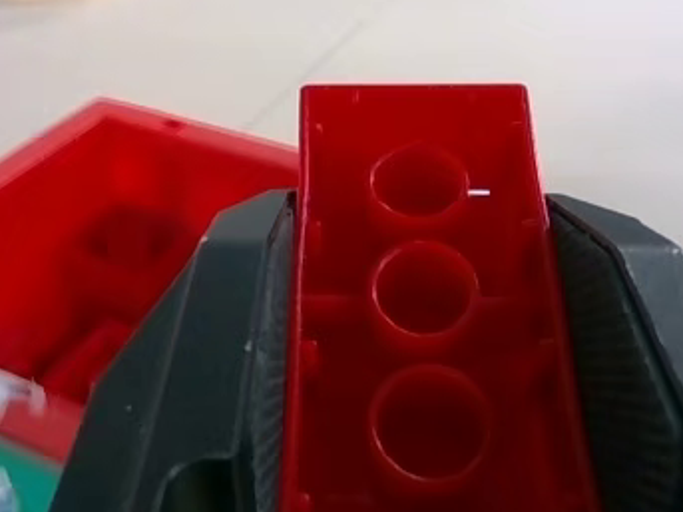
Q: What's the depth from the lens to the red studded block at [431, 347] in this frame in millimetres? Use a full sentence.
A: The range from the camera to the red studded block at [431, 347] is 85 mm.
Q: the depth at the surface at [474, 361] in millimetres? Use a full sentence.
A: The camera sees the surface at [474, 361] at a depth of 86 mm.
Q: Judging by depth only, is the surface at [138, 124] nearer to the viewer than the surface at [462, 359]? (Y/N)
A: N
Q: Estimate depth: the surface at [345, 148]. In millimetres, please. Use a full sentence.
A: The camera is separated from the surface at [345, 148] by 99 mm.
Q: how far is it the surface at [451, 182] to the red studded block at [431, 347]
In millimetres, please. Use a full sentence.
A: The distance of the surface at [451, 182] from the red studded block at [431, 347] is about 22 mm.
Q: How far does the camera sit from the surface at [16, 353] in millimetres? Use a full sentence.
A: The estimated depth of the surface at [16, 353] from the camera is 266 mm.
